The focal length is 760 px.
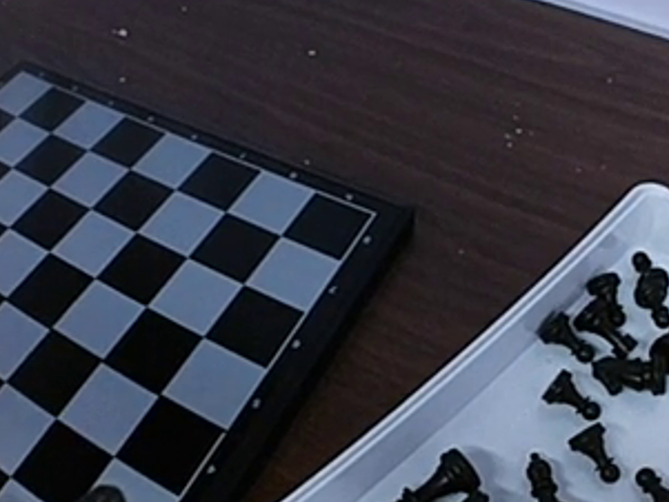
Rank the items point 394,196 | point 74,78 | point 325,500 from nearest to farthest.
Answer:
point 325,500
point 394,196
point 74,78

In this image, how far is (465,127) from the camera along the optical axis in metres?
0.417

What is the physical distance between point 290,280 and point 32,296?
0.121 metres

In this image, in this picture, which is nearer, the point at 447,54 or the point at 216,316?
the point at 216,316

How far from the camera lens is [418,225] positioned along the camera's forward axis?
0.373 meters

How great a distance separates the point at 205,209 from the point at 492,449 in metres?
0.175

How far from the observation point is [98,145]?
39.7cm

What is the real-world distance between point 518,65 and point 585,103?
5.2 centimetres

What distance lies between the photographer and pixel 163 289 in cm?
33.3

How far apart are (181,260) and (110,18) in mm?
251

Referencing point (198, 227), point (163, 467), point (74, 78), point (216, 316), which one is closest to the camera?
point (163, 467)

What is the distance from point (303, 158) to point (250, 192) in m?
0.048

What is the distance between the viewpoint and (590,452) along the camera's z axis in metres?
0.278

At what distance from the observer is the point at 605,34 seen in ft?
1.556

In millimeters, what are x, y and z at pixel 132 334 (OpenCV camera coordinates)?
(-87, 37, 319)

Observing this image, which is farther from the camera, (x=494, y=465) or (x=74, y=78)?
(x=74, y=78)

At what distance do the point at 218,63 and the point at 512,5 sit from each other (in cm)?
20.9

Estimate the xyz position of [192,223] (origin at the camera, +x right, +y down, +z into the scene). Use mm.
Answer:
(-68, -12, 358)

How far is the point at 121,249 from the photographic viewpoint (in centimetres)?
34.9

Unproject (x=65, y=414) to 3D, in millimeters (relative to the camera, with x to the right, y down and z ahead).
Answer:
(-111, 69, 295)

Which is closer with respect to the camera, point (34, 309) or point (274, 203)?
point (34, 309)

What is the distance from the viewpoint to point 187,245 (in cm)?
35.0

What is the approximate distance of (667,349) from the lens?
297 millimetres
